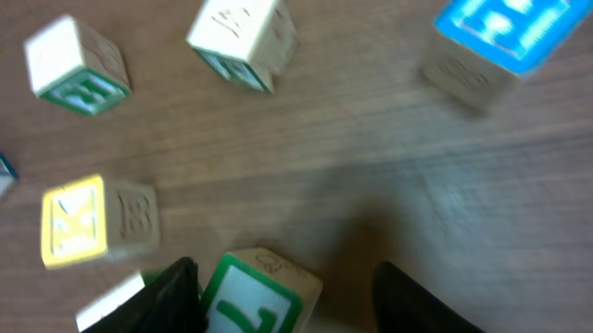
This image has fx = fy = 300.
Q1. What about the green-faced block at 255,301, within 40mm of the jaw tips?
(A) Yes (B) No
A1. A

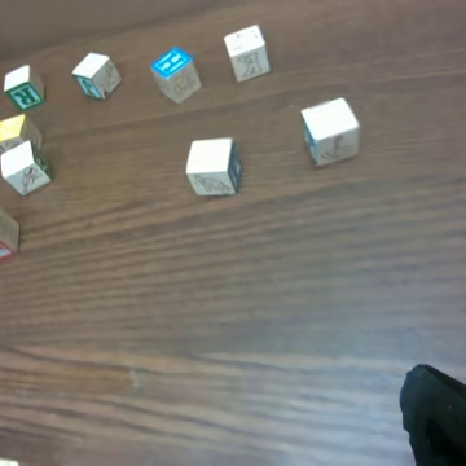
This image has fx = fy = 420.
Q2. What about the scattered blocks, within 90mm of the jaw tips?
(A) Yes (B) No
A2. B

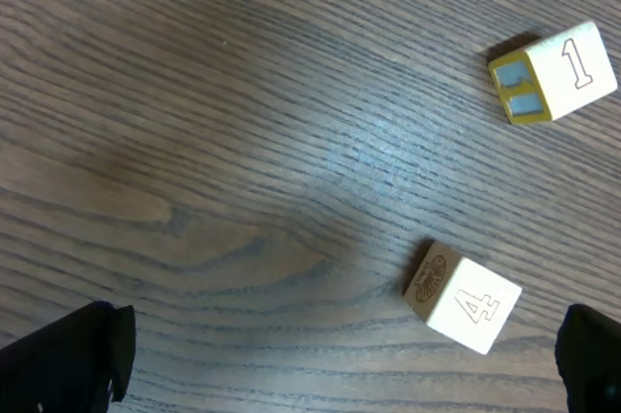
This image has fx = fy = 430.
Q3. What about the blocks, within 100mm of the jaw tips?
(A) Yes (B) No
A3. A

